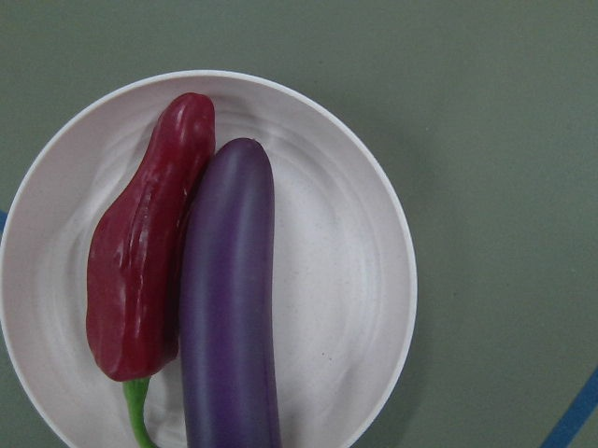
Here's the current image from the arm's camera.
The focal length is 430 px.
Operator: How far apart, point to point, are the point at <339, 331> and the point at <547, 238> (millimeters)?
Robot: 112 millimeters.
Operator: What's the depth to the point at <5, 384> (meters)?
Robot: 0.240 meters.
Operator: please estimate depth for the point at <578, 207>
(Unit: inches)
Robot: 8.3 inches.
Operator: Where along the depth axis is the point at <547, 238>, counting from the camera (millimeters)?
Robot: 212 millimeters.
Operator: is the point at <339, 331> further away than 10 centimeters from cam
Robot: Yes.
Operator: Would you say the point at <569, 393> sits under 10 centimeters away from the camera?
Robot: No.
